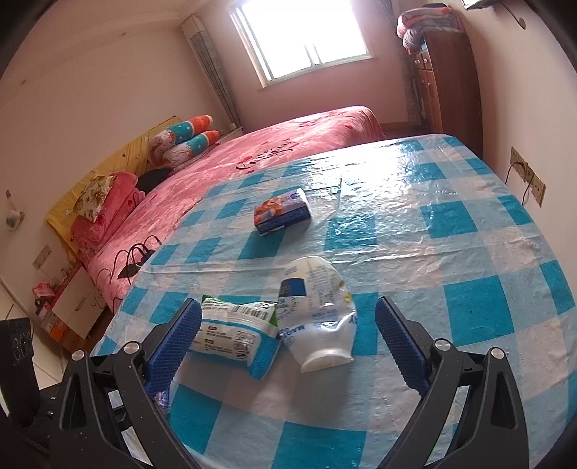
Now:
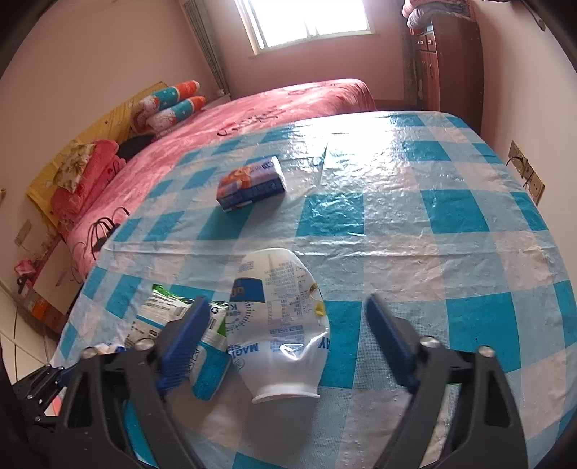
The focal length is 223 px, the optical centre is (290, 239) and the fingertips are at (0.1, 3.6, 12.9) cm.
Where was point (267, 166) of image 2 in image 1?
[295, 196]
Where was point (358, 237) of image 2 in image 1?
[372, 247]
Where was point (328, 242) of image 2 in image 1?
[349, 252]
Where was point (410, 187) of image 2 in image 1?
[412, 204]
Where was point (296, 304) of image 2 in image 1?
[330, 295]
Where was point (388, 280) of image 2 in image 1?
[397, 275]
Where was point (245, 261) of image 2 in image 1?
[290, 267]
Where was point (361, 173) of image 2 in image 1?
[371, 197]
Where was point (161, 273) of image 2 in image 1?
[207, 287]
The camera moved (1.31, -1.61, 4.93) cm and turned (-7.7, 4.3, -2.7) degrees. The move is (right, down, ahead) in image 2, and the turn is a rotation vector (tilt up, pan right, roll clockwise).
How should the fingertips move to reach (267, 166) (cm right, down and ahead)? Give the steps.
Same point in image 1: (295, 196)
Lens distortion: small
Without the rotation = (295, 196) rotated by (7.7, -4.3, 2.7) degrees = (281, 164)
Disparity in x = 281 - 267 = 14 px
Pixels from centre = 281 - 290 = -9 px
Depth = (focal length · move right - pixels from centre · move ahead) / disparity = (223 · 1.31 - (-9) · 4.93) / 14 = (292.13 - (-44.37)) / 14 = 336.5 / 14 = 24.0 cm
Right of the camera ≈ -2.6 cm
Down from the camera ≈ -8.1 cm
From the fingertips = (right, down, depth) - fingertips = (-2.6, -8.1, 24.0) - (0.1, 3.6, 12.9) = (-2.7, -11.7, 11.1) cm
Between the fingers? no
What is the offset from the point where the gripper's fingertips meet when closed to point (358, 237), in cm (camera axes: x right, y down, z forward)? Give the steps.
Same point in image 1: (372, 247)
Lens distortion: small
Without the rotation = (372, 247) rotated by (7.7, -4.3, 2.7) degrees = (354, 221)
Disparity in y = 221 - 237 = -16 px
Pixels from centre = 221 - 239 = -18 px
Depth = (focal length · move down - pixels from centre · move ahead) / disparity = (223 · (-1.61) - (-18) · 4.93) / (-16) = (-359.03 - (-88.74)) / (-16) = -270.29 / (-16) = 16.9 cm
Right of the camera ≈ 5.3 cm
Down from the camera ≈ -0.1 cm
From the fingertips = (right, down, depth) - fingertips = (5.3, -0.1, 16.9) - (0.1, 3.6, 12.9) = (5.2, -3.7, 4.0) cm
Between the fingers? no
